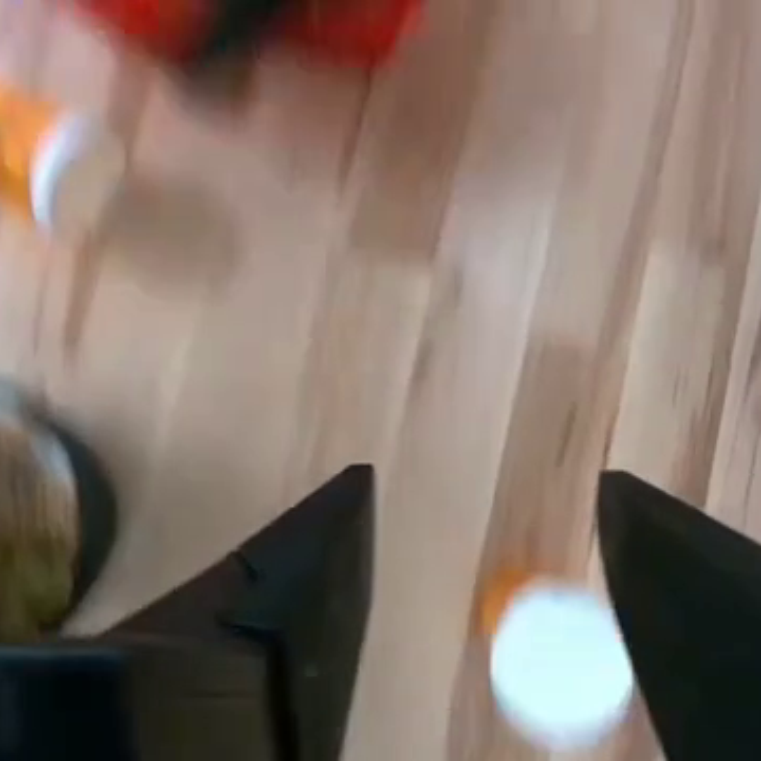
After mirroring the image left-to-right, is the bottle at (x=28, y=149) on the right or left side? right
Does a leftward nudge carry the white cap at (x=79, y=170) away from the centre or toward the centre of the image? away from the centre
